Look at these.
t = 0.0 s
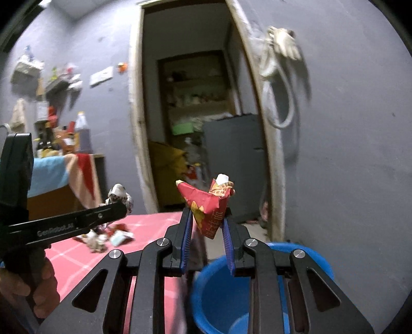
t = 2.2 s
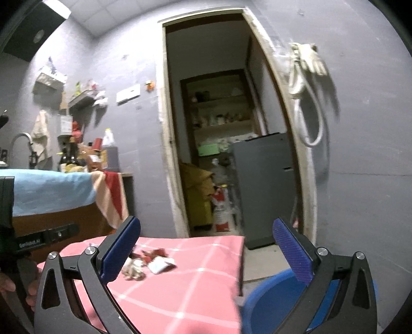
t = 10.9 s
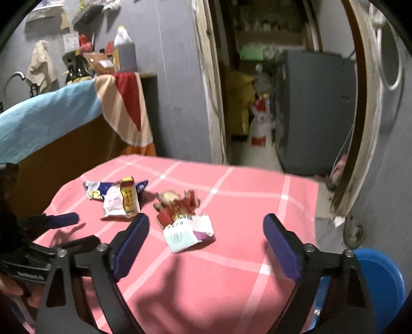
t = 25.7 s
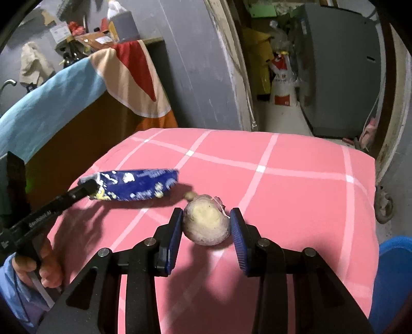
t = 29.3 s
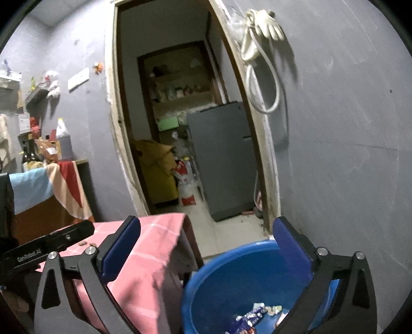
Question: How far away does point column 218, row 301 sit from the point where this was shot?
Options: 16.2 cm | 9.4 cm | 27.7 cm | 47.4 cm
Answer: 27.7 cm

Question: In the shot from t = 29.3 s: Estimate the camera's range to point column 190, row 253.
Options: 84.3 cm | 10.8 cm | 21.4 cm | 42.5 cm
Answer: 42.5 cm

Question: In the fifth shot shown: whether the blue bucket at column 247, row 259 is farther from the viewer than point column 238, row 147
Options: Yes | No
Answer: No

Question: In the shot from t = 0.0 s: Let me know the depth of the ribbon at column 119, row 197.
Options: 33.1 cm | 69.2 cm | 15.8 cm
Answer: 15.8 cm

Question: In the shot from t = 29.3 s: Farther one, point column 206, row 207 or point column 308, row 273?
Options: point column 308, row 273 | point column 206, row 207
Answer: point column 206, row 207

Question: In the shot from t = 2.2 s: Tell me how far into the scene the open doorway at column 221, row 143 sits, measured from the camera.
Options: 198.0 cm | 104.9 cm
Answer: 198.0 cm

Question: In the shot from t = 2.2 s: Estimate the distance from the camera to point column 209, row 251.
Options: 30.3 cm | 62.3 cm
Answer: 30.3 cm

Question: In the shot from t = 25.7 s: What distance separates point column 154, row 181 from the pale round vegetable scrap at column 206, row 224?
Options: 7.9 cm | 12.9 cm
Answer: 7.9 cm

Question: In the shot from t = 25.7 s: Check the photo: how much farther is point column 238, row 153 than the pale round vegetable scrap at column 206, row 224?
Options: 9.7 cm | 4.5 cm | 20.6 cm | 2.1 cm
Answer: 9.7 cm

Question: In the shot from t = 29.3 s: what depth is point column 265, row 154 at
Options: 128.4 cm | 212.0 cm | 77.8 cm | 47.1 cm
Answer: 77.8 cm

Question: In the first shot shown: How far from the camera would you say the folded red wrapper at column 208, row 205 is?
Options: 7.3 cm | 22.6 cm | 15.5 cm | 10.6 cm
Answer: 10.6 cm

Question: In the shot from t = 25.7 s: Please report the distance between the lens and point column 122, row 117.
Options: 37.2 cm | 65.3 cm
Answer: 37.2 cm

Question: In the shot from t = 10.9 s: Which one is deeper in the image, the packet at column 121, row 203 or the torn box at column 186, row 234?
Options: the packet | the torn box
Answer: the packet

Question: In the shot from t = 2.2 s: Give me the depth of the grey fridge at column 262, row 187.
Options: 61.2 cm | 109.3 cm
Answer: 109.3 cm

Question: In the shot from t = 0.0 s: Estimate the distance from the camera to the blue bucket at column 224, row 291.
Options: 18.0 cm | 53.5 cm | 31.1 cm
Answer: 31.1 cm

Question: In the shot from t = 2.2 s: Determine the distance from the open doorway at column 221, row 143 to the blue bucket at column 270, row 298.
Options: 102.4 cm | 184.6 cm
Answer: 184.6 cm

